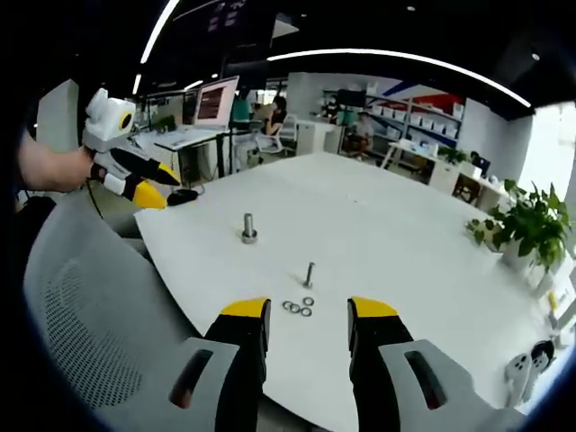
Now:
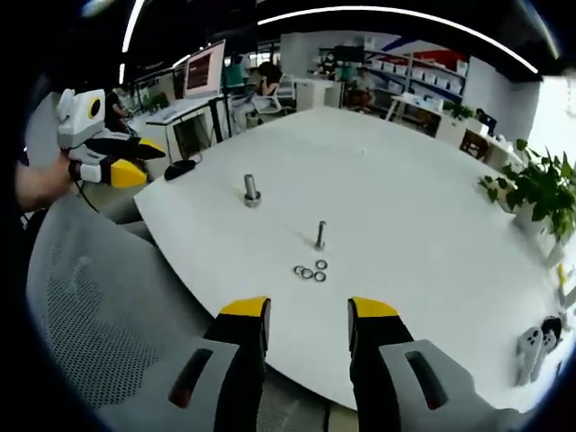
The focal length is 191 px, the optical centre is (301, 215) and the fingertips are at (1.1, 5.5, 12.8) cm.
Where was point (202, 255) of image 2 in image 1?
[198, 280]
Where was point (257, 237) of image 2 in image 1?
[251, 272]
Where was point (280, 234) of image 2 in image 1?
[272, 271]
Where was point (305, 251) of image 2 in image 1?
[294, 288]
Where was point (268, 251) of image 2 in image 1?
[260, 285]
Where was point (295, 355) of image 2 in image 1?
[282, 380]
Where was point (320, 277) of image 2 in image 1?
[306, 313]
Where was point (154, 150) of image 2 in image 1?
[170, 178]
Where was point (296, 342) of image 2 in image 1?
[282, 367]
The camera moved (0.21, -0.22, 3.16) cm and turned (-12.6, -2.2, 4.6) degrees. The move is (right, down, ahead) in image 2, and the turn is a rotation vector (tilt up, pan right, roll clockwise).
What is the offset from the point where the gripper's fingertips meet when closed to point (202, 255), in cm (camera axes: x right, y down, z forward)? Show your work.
Match in image 1: (198, 280)
Lens distortion: too large to triangulate
Depth by eye ≈ 28.9 cm
Right of the camera ≈ -16.7 cm
Down from the camera ≈ 6.8 cm
Offset = (right, down, depth) − fingertips = (-16.7, 6.8, 28.9) − (1.1, 5.5, 12.8) = (-17.8, 1.3, 16.1) cm
Between the fingers? no
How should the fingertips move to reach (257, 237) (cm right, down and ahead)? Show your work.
Match in image 1: (251, 272)
Lens distortion: small
Corrected for the turn = (251, 272) rotated by (12.6, 2.2, -4.6) degrees = (264, 231)
Disparity in x = 264 − 257 = 7 px, too small to triangulate
Depth by eye ≈ 32.0 cm
Right of the camera = (x − centre x) × depth / focal length = (257 − 301) × 32.0 / 191 = -7.4 cm
Down from the camera = (y − centre y) × depth / focal length = (237 − 215) × 32.0 / 191 = 3.7 cm
Offset = (right, down, depth) − fingertips = (-7.4, 3.7, 32.0) − (1.1, 5.5, 12.8) = (-8.5, -1.8, 19.2) cm
Between the fingers? no
